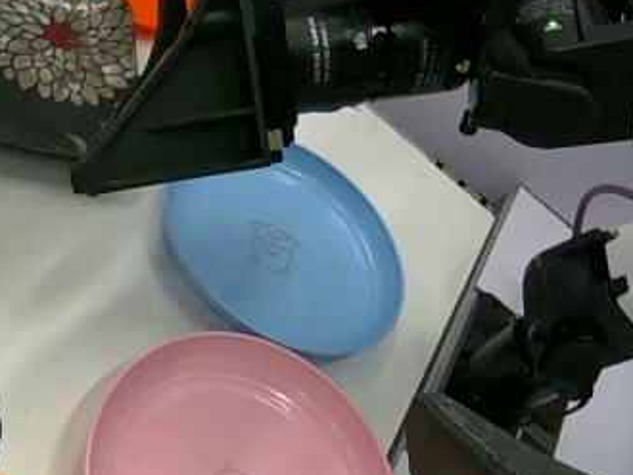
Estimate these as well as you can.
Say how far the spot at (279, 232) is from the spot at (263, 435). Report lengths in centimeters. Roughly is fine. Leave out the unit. 18
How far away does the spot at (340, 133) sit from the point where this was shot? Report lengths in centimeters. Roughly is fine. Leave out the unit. 72
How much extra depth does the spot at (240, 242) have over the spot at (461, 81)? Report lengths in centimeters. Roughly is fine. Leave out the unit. 15
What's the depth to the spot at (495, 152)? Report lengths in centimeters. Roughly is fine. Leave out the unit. 81
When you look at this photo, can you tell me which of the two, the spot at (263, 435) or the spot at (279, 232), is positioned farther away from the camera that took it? spot at (279, 232)
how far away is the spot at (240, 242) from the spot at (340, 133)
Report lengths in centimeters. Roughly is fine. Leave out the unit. 21
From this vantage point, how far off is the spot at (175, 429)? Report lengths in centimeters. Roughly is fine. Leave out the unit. 43
